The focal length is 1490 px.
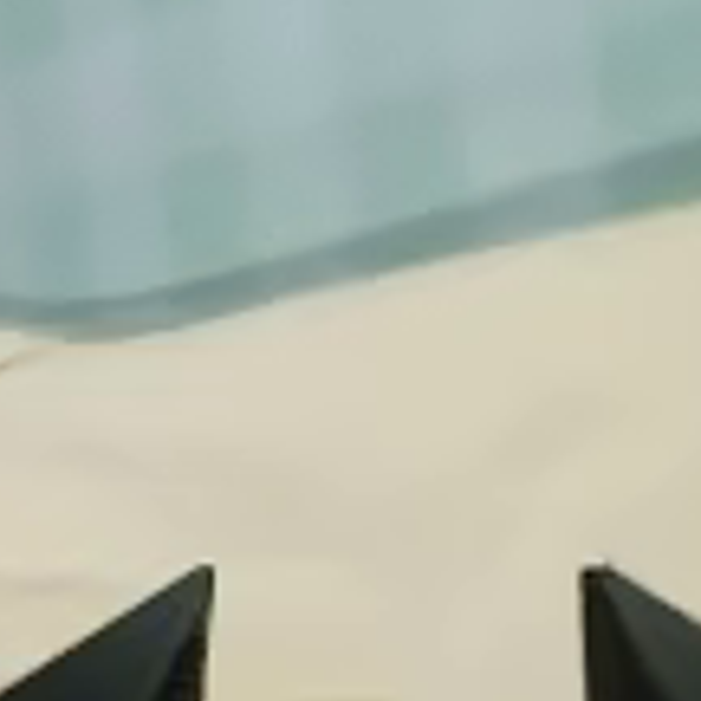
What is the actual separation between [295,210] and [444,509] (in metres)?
0.088

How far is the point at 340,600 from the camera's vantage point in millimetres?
356

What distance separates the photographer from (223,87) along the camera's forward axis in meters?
0.388

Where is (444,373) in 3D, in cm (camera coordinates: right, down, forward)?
(2.1, 0.5, 32.6)

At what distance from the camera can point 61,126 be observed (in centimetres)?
45.0

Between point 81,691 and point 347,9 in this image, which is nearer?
point 81,691

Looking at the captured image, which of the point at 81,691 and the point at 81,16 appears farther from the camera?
the point at 81,16

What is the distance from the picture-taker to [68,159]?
0.449 metres

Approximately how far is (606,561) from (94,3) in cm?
23.0

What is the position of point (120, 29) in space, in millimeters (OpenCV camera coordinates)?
(-65, -91, 421)

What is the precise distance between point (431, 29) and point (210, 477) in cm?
12.7

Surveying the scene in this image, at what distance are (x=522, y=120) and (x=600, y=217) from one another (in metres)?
0.029

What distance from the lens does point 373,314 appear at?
340mm

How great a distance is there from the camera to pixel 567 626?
310mm

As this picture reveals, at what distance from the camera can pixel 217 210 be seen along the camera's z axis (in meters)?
0.396

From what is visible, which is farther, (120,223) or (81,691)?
(120,223)

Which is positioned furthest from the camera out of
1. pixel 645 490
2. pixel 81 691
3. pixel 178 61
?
pixel 178 61

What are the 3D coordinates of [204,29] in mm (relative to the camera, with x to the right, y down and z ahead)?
(-38, -85, 391)

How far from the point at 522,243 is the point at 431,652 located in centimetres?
9.6

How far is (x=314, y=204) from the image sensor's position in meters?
0.365

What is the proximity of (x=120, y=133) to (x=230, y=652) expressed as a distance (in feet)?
0.494

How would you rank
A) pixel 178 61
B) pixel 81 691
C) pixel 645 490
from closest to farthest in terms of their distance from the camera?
1. pixel 81 691
2. pixel 645 490
3. pixel 178 61

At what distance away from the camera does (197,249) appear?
405 mm
